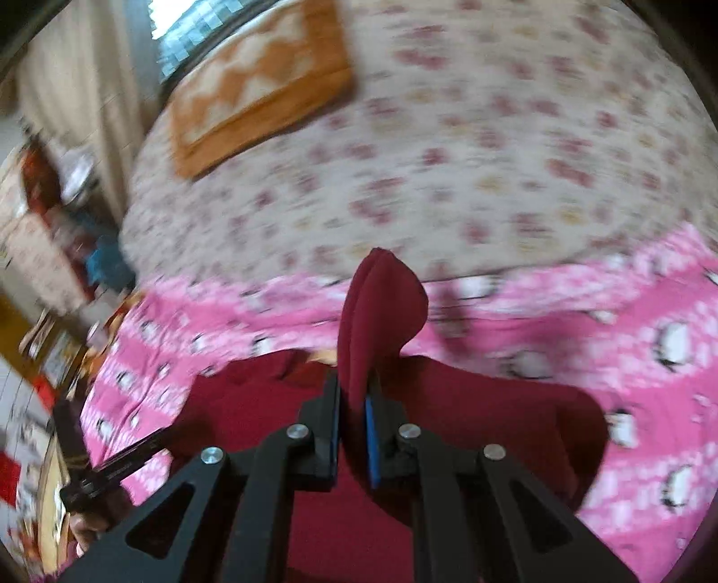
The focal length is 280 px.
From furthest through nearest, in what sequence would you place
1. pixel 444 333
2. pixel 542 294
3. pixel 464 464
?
pixel 444 333 → pixel 542 294 → pixel 464 464

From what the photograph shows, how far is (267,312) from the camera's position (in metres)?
0.408

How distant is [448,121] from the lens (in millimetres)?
257

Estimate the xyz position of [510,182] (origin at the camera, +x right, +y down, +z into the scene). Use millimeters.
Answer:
(181, -138, 242)

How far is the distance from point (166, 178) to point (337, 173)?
421 millimetres

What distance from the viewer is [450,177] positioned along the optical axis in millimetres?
277

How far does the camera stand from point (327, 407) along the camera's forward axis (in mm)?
89

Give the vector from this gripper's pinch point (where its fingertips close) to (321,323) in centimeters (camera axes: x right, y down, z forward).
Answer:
(-3.5, -1.4, 25.2)

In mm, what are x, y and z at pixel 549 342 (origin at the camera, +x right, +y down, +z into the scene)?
(211, 37, 228)

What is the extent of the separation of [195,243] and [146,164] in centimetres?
27.5

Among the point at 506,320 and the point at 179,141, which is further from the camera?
the point at 179,141

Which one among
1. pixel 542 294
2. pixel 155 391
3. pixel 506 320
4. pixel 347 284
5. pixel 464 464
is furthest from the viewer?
pixel 155 391

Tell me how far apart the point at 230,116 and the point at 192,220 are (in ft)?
0.838

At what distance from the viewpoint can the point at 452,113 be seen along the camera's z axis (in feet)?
0.816

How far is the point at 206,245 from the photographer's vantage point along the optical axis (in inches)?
19.79

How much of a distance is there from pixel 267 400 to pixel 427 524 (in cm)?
27.6

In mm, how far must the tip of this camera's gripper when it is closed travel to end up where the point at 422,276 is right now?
204

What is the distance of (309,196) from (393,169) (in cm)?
12.5

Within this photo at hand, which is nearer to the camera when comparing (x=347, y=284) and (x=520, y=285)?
(x=520, y=285)

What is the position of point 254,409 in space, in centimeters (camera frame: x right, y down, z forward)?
(-10.4, 11.5, 28.3)

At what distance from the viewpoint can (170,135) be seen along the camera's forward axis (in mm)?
409

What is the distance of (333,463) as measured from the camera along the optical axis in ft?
0.222

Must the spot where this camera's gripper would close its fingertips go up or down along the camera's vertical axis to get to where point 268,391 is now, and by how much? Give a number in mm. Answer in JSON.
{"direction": "down", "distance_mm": 62}

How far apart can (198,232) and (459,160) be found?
507mm

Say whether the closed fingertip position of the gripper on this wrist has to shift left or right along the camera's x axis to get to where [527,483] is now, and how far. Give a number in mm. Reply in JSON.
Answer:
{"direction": "right", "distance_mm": 44}

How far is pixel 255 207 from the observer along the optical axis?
40.3 centimetres

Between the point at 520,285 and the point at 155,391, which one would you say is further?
the point at 155,391
